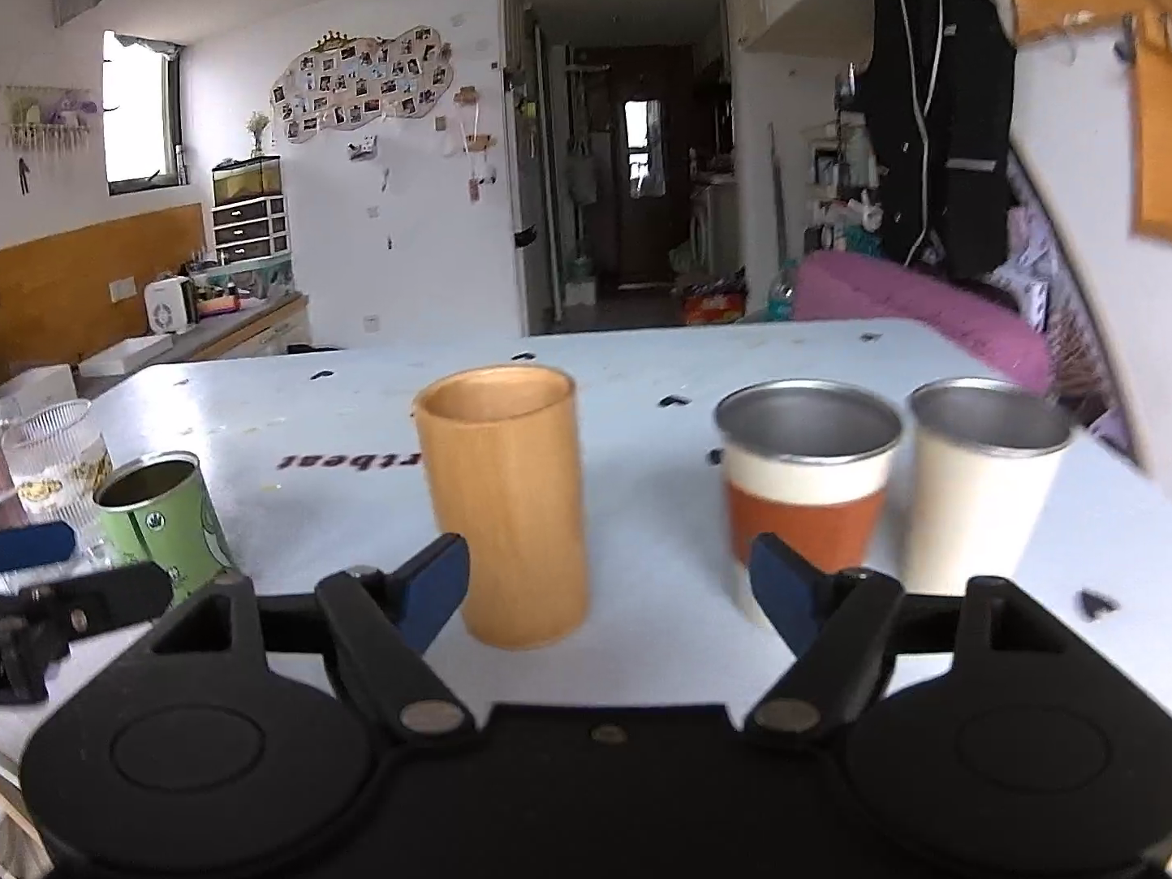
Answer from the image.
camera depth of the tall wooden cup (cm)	23.3
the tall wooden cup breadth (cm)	6.4
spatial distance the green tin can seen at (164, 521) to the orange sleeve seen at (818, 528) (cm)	31.5
